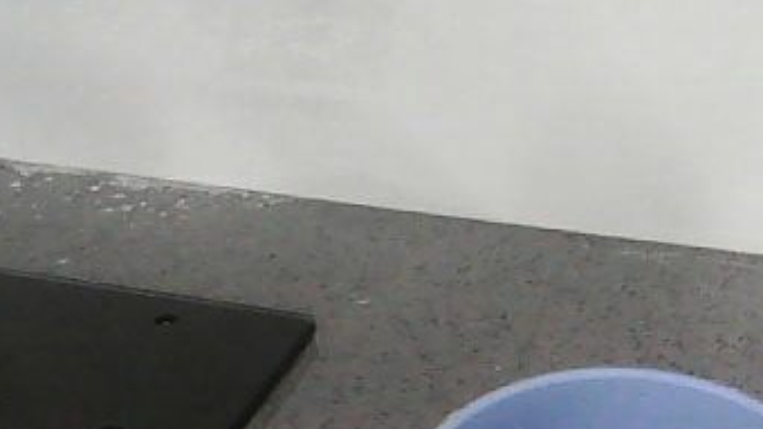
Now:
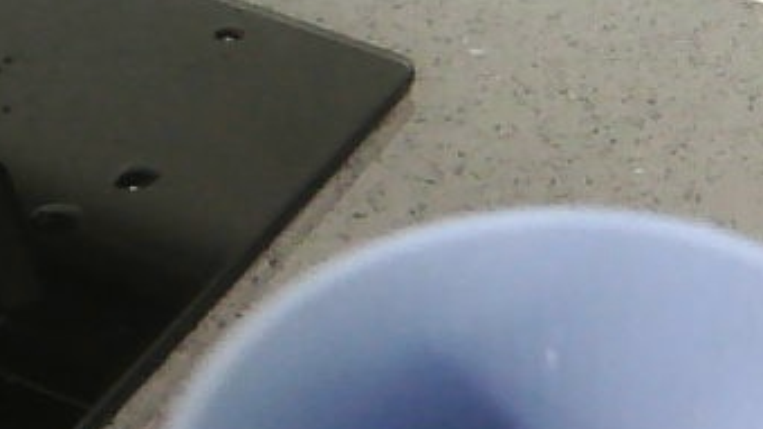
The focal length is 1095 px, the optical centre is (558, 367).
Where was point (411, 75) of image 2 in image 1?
[313, 327]
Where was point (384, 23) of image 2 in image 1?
[287, 292]
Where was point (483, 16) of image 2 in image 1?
[364, 275]
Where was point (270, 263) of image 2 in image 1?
out of view
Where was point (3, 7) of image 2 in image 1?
out of view
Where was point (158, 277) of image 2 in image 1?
out of view
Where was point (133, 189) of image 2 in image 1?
out of view
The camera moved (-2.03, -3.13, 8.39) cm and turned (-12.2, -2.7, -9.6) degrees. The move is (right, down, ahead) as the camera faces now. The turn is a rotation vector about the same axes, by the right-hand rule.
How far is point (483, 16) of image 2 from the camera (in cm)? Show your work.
Same point in image 1: (364, 275)
Lens distortion: small
Corrected for the turn = (364, 275) rotated by (12.2, 2.7, 9.6) degrees = (448, 6)
Parallax in x = 448 - 483 = -35 px
Pixels from centre = 448 - 558 = -110 px
Depth = (focal length * move right - pixels from centre * move ahead) / parallax = (1095 * (-2.03) - (-110) * 8.39) / (-35) = (-2222.85 - (-922.9)) / (-35) = -1299.95 / (-35) = 37.1 cm
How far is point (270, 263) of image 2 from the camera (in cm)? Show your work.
Same point in image 1: out of view, so can't triangulate
Depth ~ 28.2 cm
